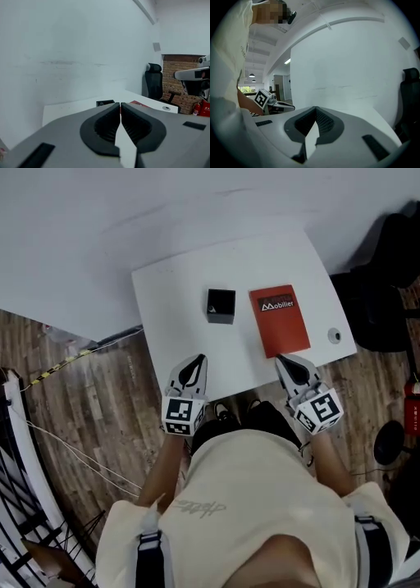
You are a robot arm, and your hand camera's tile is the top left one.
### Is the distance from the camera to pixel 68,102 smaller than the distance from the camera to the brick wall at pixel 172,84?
yes

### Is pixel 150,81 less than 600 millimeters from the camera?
no

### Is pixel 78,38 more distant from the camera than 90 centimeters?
no

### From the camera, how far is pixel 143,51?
94.3 centimeters

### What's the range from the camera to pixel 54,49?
37.5 centimeters

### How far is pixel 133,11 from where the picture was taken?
61.0 centimeters

